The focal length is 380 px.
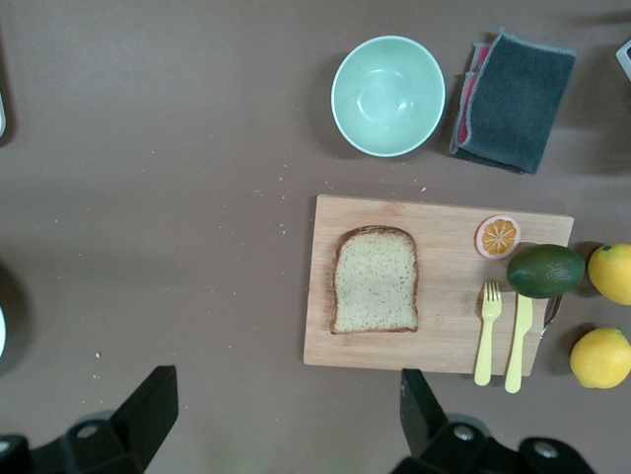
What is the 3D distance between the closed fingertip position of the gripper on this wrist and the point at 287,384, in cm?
42.3

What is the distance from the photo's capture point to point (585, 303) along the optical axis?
529 mm

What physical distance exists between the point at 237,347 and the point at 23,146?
366mm

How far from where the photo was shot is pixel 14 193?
0.47m

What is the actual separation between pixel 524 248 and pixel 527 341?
0.14m

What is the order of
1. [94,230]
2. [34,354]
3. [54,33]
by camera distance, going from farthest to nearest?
[34,354] → [94,230] → [54,33]

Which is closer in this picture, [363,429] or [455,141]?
[455,141]

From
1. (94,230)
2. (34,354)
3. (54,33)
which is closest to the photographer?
(54,33)

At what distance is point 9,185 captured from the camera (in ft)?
1.53

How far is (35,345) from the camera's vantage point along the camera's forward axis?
1.741 feet

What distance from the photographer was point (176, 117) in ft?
1.47

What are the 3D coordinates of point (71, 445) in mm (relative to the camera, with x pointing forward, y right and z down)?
(99, -65, 54)

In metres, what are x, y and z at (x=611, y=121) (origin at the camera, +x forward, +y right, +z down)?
(0.461, 0.358, -0.142)

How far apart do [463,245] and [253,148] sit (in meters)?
0.29

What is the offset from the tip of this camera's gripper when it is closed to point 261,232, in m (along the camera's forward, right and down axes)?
(0.327, -0.061, -0.068)

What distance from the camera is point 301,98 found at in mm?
447

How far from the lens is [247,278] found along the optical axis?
20.03 inches

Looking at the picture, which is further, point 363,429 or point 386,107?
point 363,429

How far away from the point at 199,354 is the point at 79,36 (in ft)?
1.38

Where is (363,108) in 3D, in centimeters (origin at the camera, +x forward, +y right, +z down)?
(43.8, 5.2, -15.0)

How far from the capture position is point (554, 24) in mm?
430

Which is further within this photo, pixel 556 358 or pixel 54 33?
pixel 556 358

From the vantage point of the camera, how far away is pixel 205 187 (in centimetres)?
47.3

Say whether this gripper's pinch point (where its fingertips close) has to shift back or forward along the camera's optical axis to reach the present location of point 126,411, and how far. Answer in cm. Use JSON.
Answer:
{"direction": "back", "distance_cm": 4.8}

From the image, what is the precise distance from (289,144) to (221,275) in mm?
192

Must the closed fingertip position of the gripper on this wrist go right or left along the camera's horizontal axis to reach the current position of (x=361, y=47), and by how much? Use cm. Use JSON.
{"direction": "right", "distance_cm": 5.5}

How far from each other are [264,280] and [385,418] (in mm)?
285
